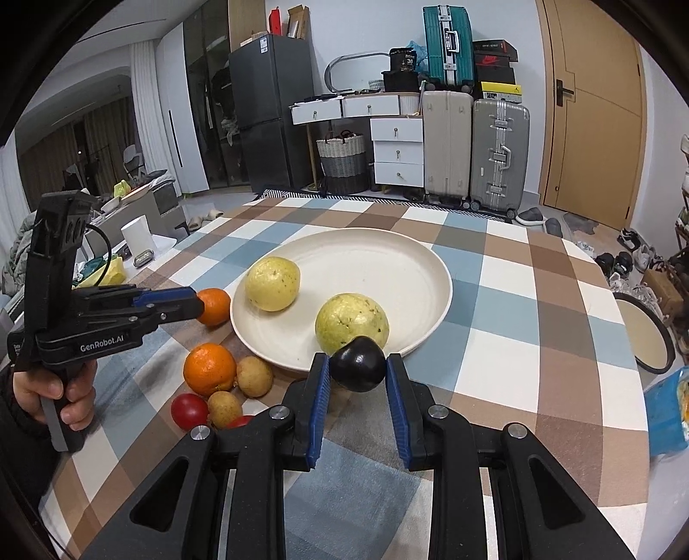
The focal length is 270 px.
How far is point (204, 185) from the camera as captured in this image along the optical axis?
2947mm

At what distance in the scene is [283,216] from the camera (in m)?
0.45

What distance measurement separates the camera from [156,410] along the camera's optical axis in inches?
6.29

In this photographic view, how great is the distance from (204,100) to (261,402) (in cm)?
353.8

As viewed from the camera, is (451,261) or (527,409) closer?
(527,409)

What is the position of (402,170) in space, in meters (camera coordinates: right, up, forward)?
(0.328, 0.917, 1.727)

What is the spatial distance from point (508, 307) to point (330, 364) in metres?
0.19

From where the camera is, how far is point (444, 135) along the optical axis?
1.42m

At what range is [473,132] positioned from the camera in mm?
1329

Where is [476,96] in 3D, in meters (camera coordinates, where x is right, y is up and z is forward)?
(0.802, 1.352, 1.249)

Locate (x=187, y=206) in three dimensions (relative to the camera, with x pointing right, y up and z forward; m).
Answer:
(-2.256, 1.226, 2.850)

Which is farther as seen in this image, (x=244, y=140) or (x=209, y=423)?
(x=244, y=140)

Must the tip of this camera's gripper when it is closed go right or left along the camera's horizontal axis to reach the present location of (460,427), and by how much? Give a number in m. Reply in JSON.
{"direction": "right", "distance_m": 0.031}

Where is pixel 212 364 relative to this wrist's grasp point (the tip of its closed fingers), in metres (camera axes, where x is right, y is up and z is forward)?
(-0.099, -0.009, 0.027)

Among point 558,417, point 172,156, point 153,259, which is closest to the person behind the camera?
point 558,417

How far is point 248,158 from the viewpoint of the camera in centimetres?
225.8

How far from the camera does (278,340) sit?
214 millimetres

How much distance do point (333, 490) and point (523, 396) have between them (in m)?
0.14

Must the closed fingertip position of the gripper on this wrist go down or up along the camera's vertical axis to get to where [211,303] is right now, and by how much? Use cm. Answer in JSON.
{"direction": "up", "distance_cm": 3.1}

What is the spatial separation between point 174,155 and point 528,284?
4.22m

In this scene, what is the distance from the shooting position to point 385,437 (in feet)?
0.48

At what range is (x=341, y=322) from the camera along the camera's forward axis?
16.2 cm

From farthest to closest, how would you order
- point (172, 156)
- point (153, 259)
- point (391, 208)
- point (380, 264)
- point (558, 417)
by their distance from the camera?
point (172, 156), point (153, 259), point (391, 208), point (380, 264), point (558, 417)

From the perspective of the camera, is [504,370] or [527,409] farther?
[504,370]

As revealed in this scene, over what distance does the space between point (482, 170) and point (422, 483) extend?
180.2cm

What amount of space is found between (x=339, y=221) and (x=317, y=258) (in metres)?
0.12

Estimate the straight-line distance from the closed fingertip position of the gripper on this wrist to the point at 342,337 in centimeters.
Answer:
3.6
